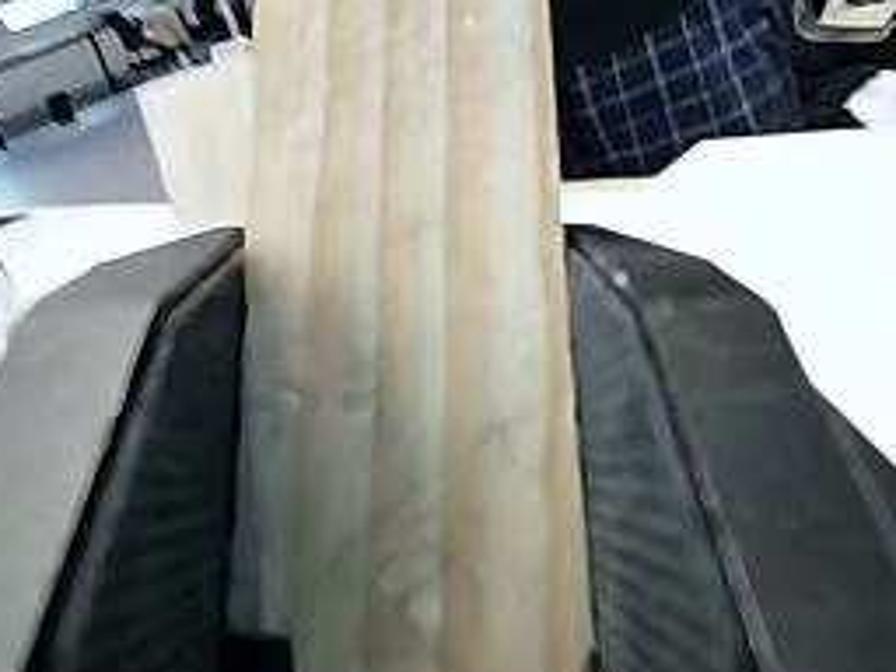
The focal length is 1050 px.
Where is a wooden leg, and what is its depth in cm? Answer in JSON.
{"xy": [407, 250], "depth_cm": 9.1}
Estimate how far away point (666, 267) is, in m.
0.079
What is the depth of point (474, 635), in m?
0.078
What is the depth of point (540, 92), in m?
0.098
